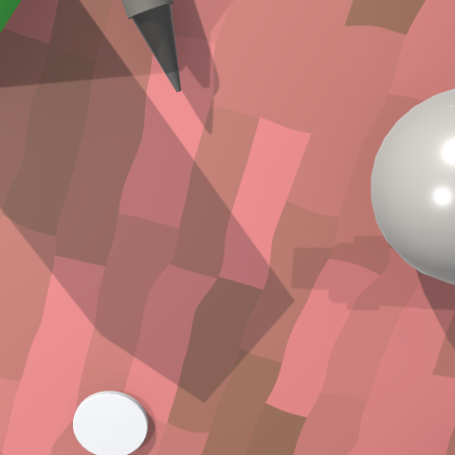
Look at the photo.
from the fingertips, is the coin near (110,424) under 10 cm away yes
The spot at pixel (223,92), left or right of the fingertips, and how much? Measure in cm. Tell me briefly. Should be 0.3 cm left.
How far must you still advance to be level with the spot at pixel (223,92)? Measure in cm. Tell me briefly. The spot at pixel (223,92): 6.2 cm.
Check whether the end effector's approach axis comes within 4 cm of the spot at pixel (57,12). no
what sideways move puts the gripper in line with the spot at pixel (150,67)? Measure in cm. Tell me briefly. Around 2.0 cm left.
